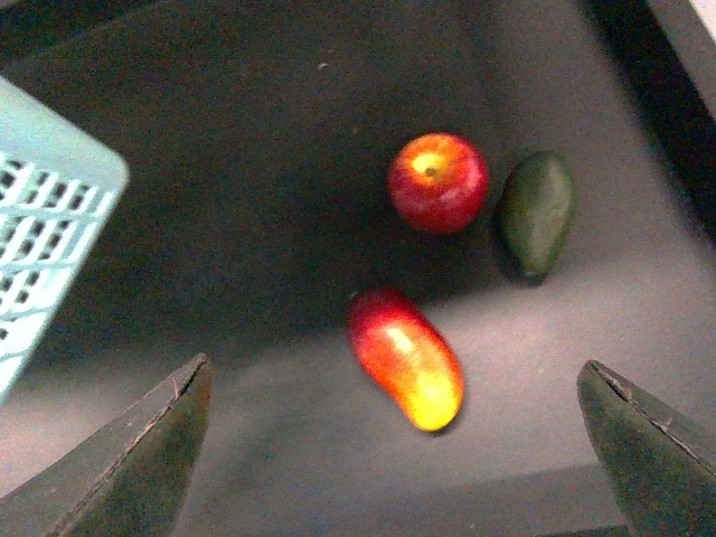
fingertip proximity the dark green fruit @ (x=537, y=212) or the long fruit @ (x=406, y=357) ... long fruit
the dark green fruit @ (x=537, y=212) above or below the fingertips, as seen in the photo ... above
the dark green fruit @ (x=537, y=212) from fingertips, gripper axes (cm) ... 12.7 right; 5.8 down; 24.0 forward
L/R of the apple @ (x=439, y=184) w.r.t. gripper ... right
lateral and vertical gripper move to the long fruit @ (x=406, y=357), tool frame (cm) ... 2.7 right; 15.1 down
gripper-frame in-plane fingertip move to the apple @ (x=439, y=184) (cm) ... 5.3 right; 4.3 down
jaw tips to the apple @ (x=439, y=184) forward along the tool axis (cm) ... 25.8
